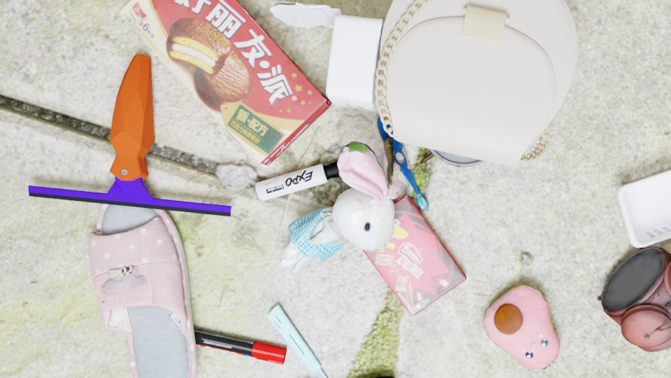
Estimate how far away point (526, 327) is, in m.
0.801
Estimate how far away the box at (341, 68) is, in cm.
74.3
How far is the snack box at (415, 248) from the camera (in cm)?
82.6
